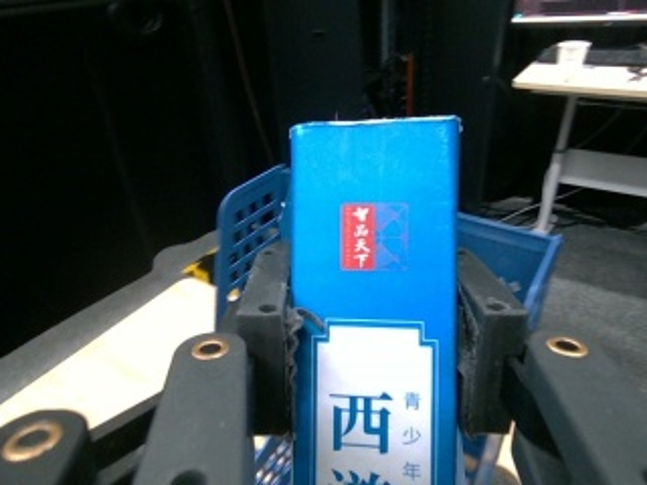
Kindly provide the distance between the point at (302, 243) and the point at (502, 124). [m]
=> around 1.91 metres
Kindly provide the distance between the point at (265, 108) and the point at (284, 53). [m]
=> around 0.20 metres
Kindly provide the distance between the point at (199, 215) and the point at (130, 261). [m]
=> around 0.34 metres
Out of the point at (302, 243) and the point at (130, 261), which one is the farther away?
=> the point at (130, 261)
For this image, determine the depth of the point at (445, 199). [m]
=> around 0.08 metres
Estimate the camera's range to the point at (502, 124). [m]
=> around 1.78 metres
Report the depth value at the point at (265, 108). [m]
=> around 1.61 metres
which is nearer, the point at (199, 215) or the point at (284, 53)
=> the point at (284, 53)
